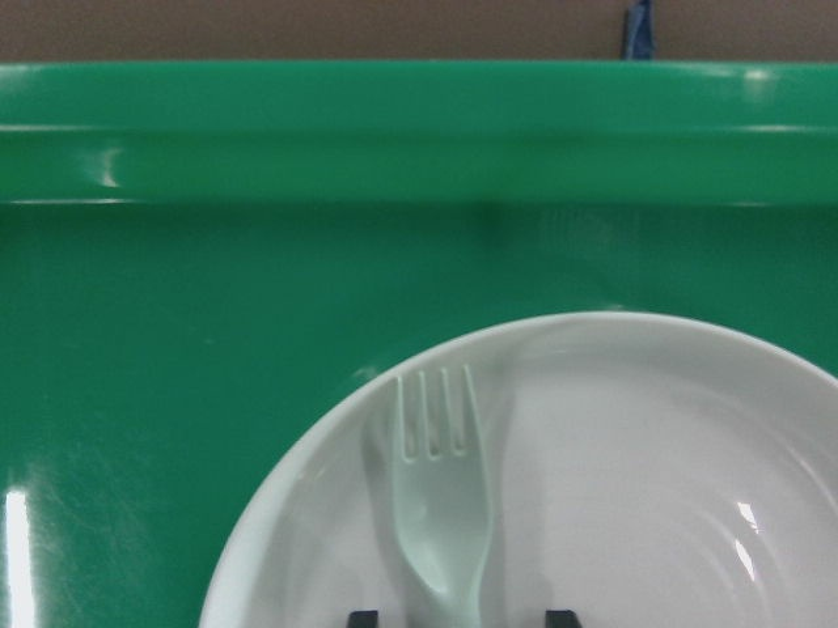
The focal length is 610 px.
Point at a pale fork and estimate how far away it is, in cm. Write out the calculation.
Pixel: (441, 517)
Endpoints: (390, 502), (488, 494)
Size in pixels = sqrt((488 - 390)^2 + (502 - 494)^2) = 98 px
Real size: about 2.4 cm
Distance = focal length * real size / size in pixels = 610 * 2.4 / 98 = 14.9 cm
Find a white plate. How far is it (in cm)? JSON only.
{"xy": [654, 458], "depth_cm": 15.1}
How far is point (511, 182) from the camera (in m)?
0.146
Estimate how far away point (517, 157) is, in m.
0.137
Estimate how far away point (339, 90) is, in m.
0.122
